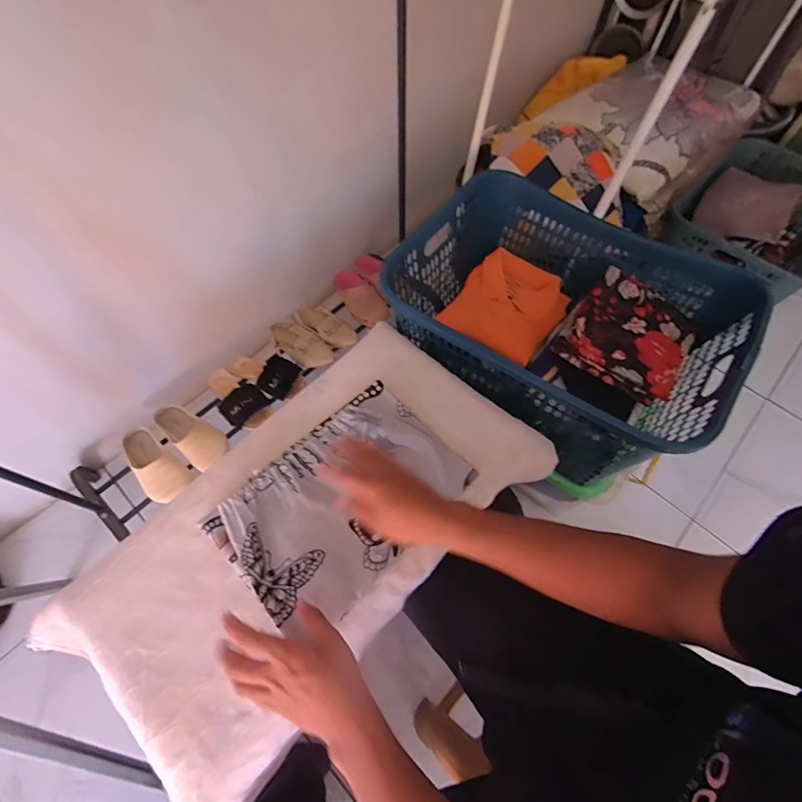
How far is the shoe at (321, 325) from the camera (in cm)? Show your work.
Edges: (300, 308), (352, 345)
True span across the line of sight ≈ 18.5 cm
Span in the image = √((352 − 300)² + (345 − 308)²) = 64 px
Focal length ≈ 430 px
Distance = focal length × true span ÷ span in the image = 430 × 18.5 ÷ 64 = 124.3 cm
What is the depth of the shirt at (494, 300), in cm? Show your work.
Edges: (465, 279), (555, 328)
True span across the line of sight ≈ 21.6 cm
Span in the image = √((555 − 465)² + (328 − 279)²) = 102 px
Distance = focal length × true span ÷ span in the image = 430 × 21.6 ÷ 102 = 91.1 cm
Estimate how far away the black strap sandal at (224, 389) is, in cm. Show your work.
Edges: (211, 374), (263, 423)
True span across the line of sight ≈ 18.8 cm
Span in the image = √((263 − 211)² + (423 − 374)²) = 71 px
Distance = focal length × true span ÷ span in the image = 430 × 18.8 ÷ 71 = 113.9 cm
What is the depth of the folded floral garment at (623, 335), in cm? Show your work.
Edges: (575, 306), (682, 367)
True span across the line of sight ≈ 22.8 cm
Span in the image = √((682 − 575)² + (367 − 306)²) = 123 px
Distance = focal length × true span ÷ span in the image = 430 × 22.8 ÷ 123 = 79.7 cm
